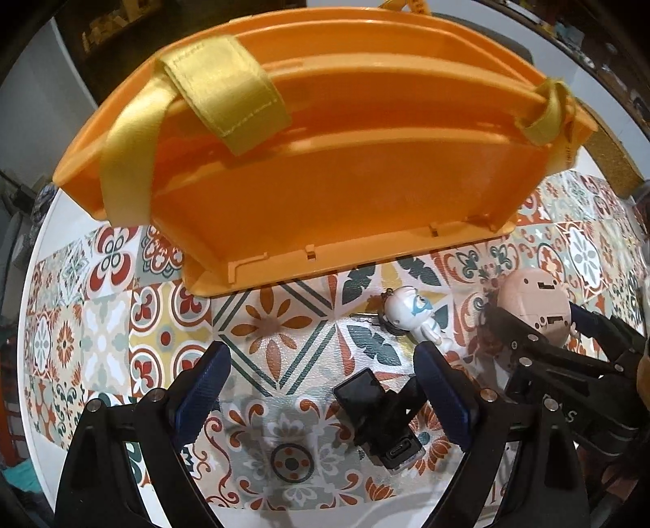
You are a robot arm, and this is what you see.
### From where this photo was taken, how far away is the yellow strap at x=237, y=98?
About 4.8 centimetres.

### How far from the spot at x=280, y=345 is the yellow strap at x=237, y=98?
About 15.0 centimetres.

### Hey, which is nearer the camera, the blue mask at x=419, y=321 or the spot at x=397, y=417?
The spot at x=397, y=417.

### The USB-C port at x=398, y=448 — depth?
About 11.8 centimetres.

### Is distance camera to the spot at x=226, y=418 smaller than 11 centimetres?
No.

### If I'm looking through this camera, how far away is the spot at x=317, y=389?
About 15.4 centimetres.

